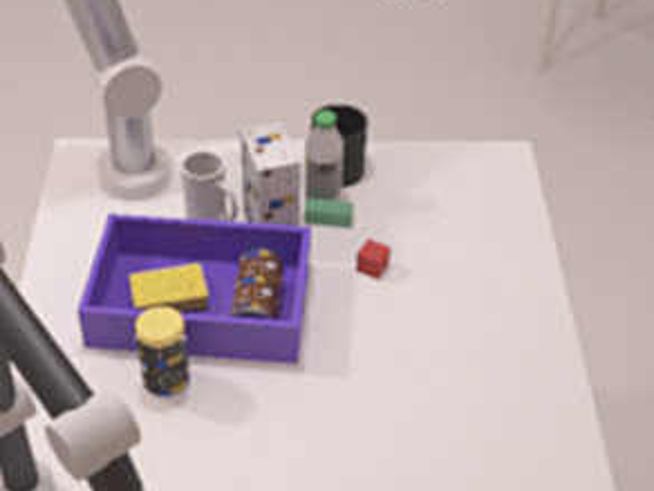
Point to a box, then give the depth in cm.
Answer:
(269,175), 155.3 cm

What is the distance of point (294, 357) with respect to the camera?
4.864ft

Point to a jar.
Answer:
(162, 350)

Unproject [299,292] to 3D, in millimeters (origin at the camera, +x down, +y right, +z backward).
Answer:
(65, -39, -1489)

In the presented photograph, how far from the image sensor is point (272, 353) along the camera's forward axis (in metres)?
1.48

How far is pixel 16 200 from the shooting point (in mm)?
2832

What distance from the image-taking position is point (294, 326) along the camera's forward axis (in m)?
1.44

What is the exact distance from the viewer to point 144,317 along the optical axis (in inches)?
54.78

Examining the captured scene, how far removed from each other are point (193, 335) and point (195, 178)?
262 millimetres

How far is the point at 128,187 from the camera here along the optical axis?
1711 mm

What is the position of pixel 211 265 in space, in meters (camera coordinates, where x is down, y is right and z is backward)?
(0.030, -0.173, -1.626)

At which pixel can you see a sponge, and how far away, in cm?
[171, 290], 154.2 cm

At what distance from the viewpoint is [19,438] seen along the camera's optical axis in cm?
121.9

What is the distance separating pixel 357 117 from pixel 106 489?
3.181 feet

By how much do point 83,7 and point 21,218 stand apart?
4.518ft

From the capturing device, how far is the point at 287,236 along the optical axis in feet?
5.22
